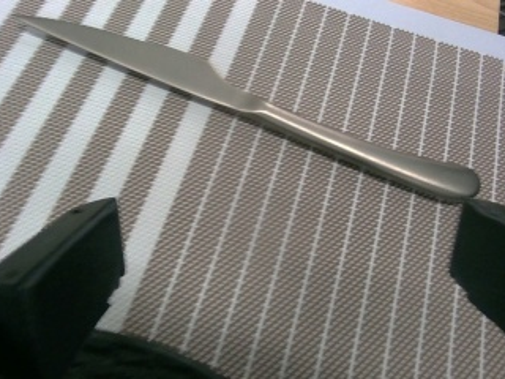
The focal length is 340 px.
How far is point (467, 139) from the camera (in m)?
0.171
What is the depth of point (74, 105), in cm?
15.7
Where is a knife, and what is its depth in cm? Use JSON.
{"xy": [251, 108], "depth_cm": 15.9}
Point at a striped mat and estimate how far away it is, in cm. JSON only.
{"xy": [275, 261], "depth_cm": 14.2}
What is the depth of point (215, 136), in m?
0.158
